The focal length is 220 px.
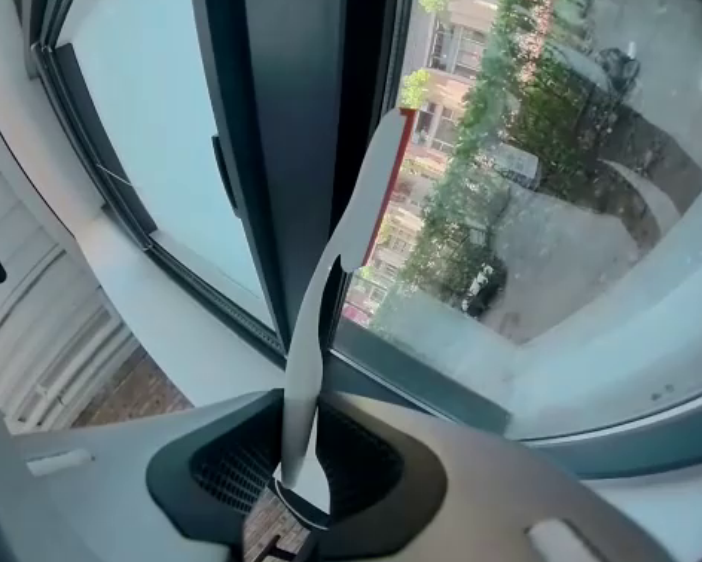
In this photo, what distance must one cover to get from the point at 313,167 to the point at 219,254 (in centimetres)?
53.5

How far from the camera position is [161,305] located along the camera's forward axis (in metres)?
0.630

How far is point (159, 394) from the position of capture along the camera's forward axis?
53.09 inches

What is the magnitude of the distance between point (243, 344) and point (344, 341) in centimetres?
31.5

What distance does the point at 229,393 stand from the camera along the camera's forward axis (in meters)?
0.541

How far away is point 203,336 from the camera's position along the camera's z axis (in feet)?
1.998

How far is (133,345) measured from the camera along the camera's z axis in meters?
1.311

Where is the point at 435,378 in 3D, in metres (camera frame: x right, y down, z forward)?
(0.246, 0.273, 0.610)

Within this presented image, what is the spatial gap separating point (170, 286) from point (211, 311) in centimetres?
23.6

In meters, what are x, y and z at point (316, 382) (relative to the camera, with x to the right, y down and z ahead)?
(-0.015, 0.047, 0.097)

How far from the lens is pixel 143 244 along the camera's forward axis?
0.656 meters

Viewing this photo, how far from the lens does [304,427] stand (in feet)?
0.305

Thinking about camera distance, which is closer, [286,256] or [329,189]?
[329,189]

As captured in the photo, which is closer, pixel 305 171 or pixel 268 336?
pixel 305 171

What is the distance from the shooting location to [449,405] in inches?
22.69

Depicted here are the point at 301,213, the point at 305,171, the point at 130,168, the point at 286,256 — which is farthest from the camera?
the point at 130,168

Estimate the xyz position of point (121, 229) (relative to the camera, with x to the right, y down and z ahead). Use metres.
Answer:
(-1.167, -0.281, 0.774)

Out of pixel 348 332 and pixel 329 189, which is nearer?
pixel 329 189

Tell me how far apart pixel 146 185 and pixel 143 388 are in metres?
1.925

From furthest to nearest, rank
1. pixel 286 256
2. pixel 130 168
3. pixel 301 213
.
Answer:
pixel 130 168
pixel 286 256
pixel 301 213

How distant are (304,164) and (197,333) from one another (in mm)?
703

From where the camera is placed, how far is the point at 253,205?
19.1cm

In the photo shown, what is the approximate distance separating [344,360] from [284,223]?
0.509 m
